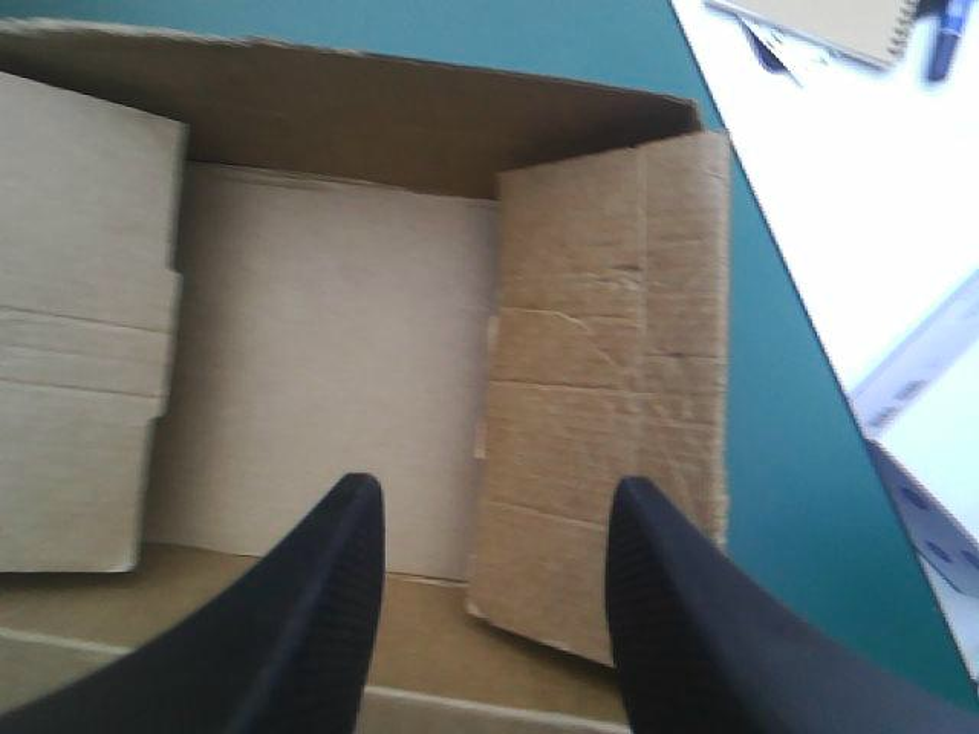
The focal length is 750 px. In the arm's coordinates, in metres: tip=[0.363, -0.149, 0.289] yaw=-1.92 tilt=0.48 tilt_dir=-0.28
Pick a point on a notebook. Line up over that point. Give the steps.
Notebook: pixel (834, 23)
Spot straight below the gripper: (504, 468)
Offset right in the picture ≈ 0.181 m
Offset up in the picture ≈ 0.243 m
Picture right, in the arm's axes = (cos(yaw), sin(yaw)) = (cos(-1.92), sin(-1.92)) = (-0.342, -0.940)
Picture up, in the arm's axes = (-sin(yaw), cos(yaw)) = (0.940, -0.342)
Move = offset right · picture right + offset up · picture up = 0.181 · (-0.342, -0.940) + 0.243 · (0.940, -0.342) = (0.167, -0.253) m
Goal = tip + move = (0.363, -0.149) + (0.167, -0.253) = (0.530, -0.402) m
Distance to move = √(0.167² + (-0.253)²) = 0.303 m
Lined up already (within 0.02 m)? 0.303 ≥ 0.02, so no
